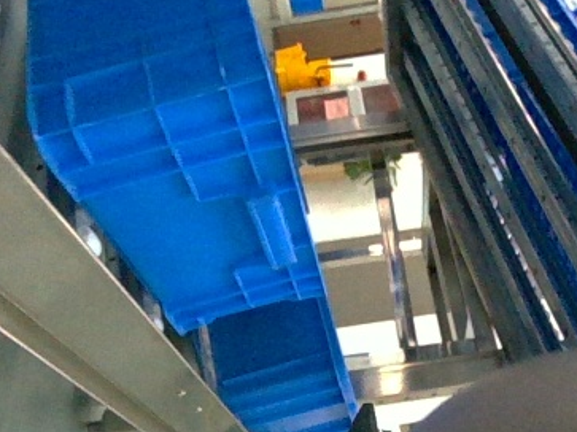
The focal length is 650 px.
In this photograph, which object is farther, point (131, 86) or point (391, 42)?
point (391, 42)

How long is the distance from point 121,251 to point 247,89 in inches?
7.30

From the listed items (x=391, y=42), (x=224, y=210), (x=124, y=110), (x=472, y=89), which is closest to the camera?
(x=124, y=110)

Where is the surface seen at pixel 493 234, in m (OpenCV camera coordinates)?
(0.384, 0.034, 1.161)

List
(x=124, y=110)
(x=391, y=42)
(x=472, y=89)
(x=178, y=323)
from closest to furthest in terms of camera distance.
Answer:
(x=124, y=110) < (x=178, y=323) < (x=472, y=89) < (x=391, y=42)

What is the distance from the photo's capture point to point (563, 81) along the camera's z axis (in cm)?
76.7

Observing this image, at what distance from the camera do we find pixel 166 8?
0.463 metres

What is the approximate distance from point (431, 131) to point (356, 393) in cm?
62.0

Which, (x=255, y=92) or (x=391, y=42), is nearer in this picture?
(x=255, y=92)

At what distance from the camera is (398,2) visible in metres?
1.336

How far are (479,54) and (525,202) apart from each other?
0.871 ft

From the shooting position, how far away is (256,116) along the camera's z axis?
43.3cm

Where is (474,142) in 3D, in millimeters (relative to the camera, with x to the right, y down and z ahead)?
(337, -134, 1141)

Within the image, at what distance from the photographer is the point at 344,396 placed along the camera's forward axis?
0.852m

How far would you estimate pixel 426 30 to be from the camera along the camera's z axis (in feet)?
4.257

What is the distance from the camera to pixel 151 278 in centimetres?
56.0

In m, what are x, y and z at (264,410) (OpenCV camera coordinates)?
(-0.031, 0.260, 0.834)

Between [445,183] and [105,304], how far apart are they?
0.971 meters

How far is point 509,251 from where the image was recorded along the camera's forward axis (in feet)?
3.716

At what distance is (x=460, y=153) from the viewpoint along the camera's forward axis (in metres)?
1.276

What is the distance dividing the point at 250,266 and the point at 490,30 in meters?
0.744

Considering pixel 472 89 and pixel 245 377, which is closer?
pixel 245 377

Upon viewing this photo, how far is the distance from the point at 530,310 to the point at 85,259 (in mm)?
818
